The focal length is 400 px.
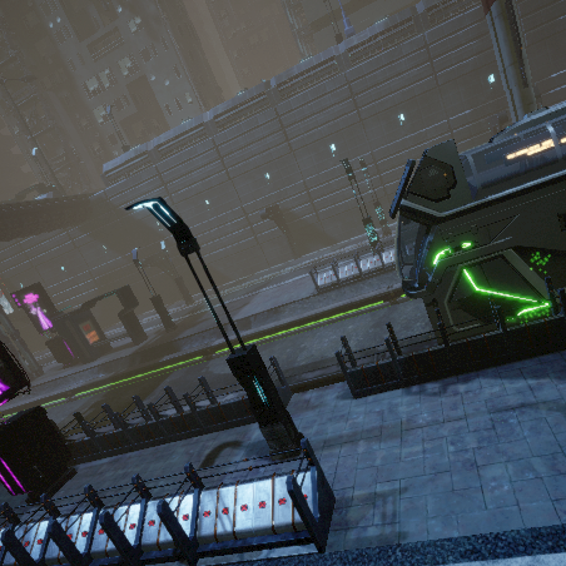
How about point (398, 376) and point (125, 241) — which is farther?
point (125, 241)

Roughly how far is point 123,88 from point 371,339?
49154mm

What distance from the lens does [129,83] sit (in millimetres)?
50833

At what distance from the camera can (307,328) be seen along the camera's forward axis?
751 inches

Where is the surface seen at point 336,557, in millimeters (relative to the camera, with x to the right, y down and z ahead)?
(776, 3940, 5495)

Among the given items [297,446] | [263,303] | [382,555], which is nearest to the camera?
[382,555]

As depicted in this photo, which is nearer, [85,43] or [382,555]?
[382,555]

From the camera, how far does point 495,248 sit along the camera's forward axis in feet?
28.4

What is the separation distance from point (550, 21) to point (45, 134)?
5753cm

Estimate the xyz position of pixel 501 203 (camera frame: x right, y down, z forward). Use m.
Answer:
(4.85, -1.75, 8.44)

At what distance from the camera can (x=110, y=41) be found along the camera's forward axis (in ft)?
167

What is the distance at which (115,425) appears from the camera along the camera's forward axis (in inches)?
509

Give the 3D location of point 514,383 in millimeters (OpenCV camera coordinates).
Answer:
(4533, 1979, 7283)

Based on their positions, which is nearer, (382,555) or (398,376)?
(382,555)

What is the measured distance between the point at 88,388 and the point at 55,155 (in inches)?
1767

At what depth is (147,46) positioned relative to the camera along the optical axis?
160ft

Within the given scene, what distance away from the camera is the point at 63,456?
1196cm

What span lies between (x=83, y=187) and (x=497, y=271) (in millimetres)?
54944

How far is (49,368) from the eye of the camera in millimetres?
32802

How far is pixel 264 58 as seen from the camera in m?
70.2

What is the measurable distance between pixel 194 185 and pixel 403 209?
30.2 m

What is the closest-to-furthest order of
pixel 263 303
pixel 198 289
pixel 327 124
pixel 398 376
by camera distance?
1. pixel 398 376
2. pixel 263 303
3. pixel 327 124
4. pixel 198 289

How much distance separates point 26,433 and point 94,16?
180 feet
